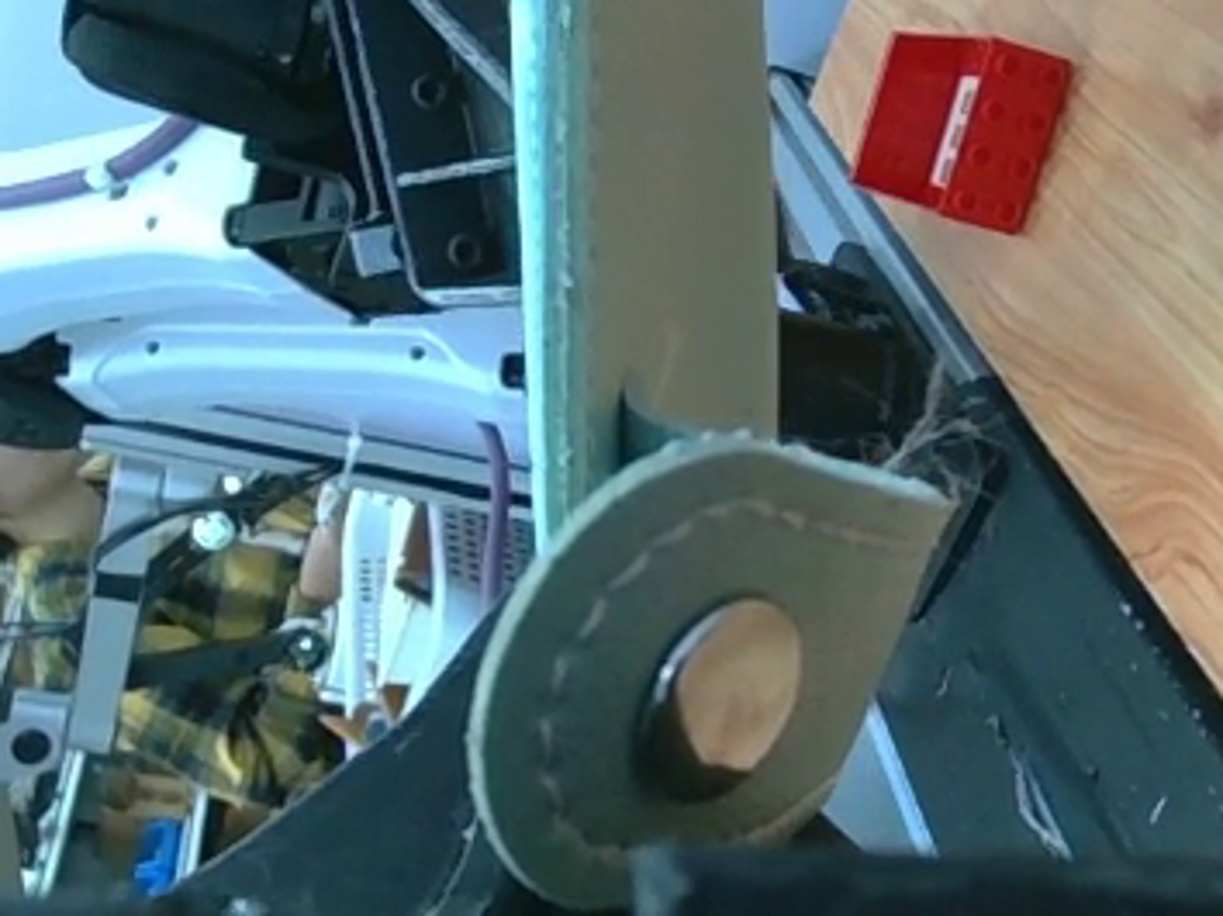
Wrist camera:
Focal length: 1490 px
need width of the red block
A: 0.03 metres B: 0.04 metres C: 0.06 metres

C

